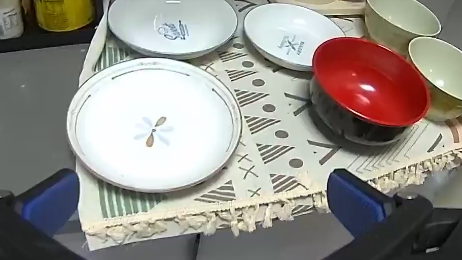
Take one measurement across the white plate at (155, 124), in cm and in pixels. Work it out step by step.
Real size ≈ 19.9 cm
Edge pixels: (67, 125), (241, 125)
Size in the image = 241 - 67 = 174 px
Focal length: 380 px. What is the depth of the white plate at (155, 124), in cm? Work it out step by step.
Distance from the camera = focal length * real size / size in the image = 380 * 19.9 / 174 = 43.5 cm
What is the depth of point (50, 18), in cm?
52.4
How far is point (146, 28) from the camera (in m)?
0.599
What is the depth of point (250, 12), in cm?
61.1
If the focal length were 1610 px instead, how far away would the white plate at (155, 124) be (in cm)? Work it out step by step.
Distance from the camera = focal length * real size / size in the image = 1610 * 19.9 / 174 = 184.1 cm
